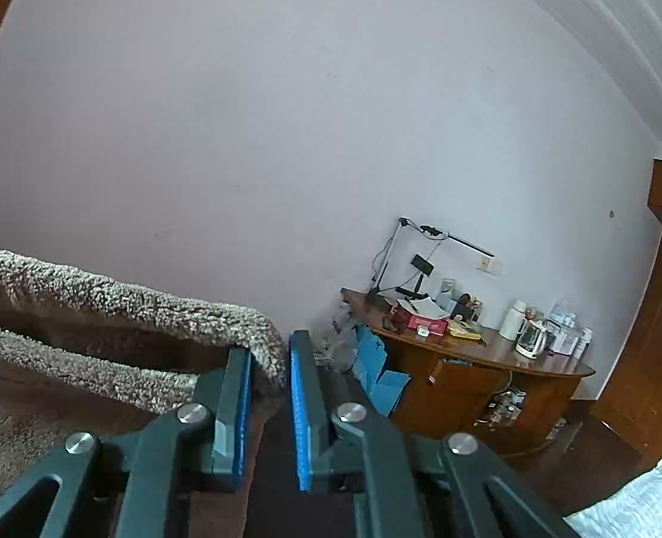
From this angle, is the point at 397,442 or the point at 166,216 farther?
the point at 166,216

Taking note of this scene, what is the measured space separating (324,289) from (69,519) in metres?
1.712

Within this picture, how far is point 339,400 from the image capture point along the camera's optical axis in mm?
89

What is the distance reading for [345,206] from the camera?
5.434ft

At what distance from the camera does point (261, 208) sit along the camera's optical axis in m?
1.575

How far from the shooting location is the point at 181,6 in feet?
4.043

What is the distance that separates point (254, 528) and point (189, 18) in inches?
68.89

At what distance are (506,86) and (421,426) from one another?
1779 millimetres

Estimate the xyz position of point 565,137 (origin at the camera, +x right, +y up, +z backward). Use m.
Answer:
(1.508, 0.773, -1.870)

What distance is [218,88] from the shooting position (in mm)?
1387

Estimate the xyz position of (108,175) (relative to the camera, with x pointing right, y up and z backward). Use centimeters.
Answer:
(-96.8, 40.8, -136.7)

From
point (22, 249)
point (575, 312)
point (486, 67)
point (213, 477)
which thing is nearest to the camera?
point (213, 477)

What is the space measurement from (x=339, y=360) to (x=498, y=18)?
2.049m

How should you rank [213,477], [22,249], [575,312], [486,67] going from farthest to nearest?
[575,312]
[486,67]
[22,249]
[213,477]

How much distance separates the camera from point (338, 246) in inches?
67.12

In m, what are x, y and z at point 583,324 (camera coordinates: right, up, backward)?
(1.947, -0.442, -2.309)

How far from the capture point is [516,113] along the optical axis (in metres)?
1.747

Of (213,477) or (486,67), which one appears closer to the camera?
(213,477)

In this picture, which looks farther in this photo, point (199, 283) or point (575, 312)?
point (575, 312)

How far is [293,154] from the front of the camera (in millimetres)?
1540

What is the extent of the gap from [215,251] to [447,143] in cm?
122.9

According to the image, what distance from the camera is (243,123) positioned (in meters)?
1.453

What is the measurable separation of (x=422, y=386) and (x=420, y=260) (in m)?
0.626
